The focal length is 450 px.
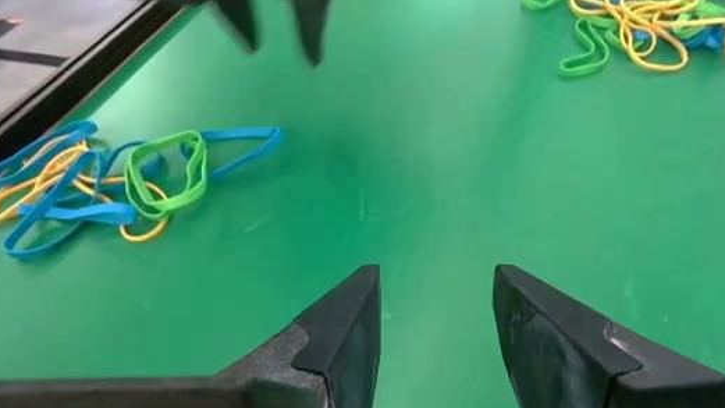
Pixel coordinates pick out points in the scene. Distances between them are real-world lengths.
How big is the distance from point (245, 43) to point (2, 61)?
2383mm

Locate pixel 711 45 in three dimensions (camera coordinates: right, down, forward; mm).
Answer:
(251, -114, 304)

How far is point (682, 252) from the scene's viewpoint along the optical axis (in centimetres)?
21.8

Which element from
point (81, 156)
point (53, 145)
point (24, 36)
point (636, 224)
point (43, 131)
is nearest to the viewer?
point (636, 224)

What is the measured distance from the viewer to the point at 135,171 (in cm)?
29.4

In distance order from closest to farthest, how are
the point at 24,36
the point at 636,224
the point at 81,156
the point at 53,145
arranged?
the point at 636,224 < the point at 81,156 < the point at 53,145 < the point at 24,36

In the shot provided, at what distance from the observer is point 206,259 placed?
26.1 cm

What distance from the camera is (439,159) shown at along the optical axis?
11.11 inches

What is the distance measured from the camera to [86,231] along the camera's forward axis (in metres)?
0.288

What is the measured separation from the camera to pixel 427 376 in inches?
7.95

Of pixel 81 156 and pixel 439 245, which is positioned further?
pixel 81 156

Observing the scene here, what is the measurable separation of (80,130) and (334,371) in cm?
34.9

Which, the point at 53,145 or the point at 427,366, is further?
the point at 53,145

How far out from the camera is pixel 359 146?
0.983ft

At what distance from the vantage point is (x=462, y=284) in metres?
0.227

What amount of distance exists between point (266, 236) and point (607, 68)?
263 millimetres

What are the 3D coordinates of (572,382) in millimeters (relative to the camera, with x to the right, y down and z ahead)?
(32, 27, 65)

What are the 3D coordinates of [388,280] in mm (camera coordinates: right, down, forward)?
(14, 40, 235)

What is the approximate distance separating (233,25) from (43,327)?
0.205m

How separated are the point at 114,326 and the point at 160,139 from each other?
0.406ft

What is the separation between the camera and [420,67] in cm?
34.2

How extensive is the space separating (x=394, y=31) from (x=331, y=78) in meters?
0.075

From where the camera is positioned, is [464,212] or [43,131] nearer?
[464,212]
